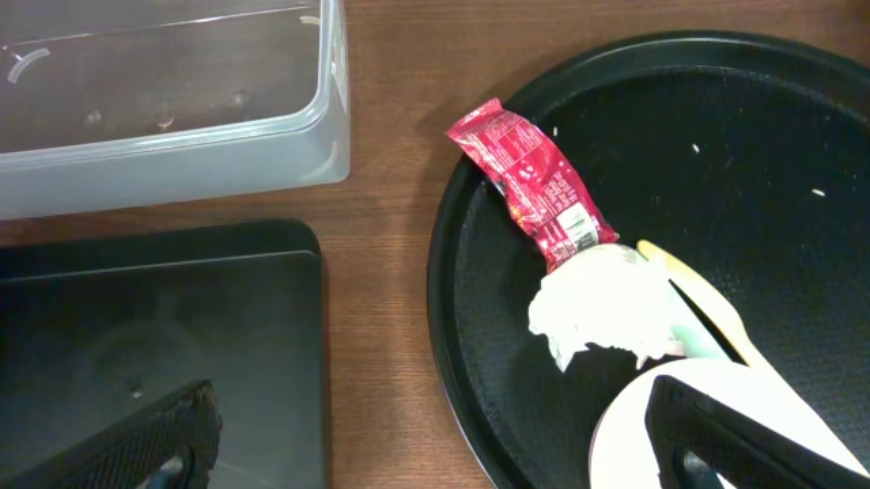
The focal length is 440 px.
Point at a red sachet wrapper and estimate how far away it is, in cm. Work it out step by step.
Position in the image: (503, 141)
Edges: (507, 202), (565, 160)
Size in pixels = sqrt((565 - 507)^2 + (202 - 160)^2) = 72 px
Actual size ≈ 4.4 cm
Distance from the camera = focal length * actual size / size in pixels = 440 * 4.4 / 72 = 26.9 cm
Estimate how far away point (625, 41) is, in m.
0.316
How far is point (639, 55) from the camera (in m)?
0.317
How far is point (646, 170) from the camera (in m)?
0.301
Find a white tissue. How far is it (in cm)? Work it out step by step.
Position in the image: (600, 304)
Edges: (530, 321), (668, 298)
Size in pixels = sqrt((668 - 530)^2 + (321 - 298)^2) = 140 px
Actual size ≈ 7.8 cm
Distance from the camera = focal length * actual size / size in pixels = 440 * 7.8 / 140 = 24.5 cm
